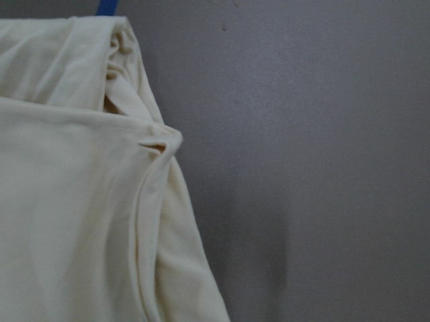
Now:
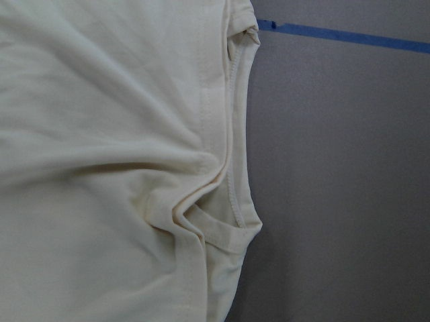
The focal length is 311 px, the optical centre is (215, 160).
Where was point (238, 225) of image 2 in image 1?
out of view
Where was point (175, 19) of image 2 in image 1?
out of view
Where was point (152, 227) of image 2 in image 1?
out of view
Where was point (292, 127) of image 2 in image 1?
out of view
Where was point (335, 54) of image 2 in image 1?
out of view
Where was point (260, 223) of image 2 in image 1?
out of view
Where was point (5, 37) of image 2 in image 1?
out of view
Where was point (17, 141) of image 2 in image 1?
out of view
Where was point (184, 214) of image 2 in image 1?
out of view
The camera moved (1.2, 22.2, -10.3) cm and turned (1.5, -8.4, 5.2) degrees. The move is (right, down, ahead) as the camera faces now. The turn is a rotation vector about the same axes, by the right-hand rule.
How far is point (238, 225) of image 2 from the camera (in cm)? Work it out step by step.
Match in image 1: out of view, so can't triangulate
Estimated depth ~ 22.8 cm
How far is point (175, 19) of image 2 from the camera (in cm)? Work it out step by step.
Match in image 1: out of view, so can't triangulate
Estimated depth ~ 26.3 cm
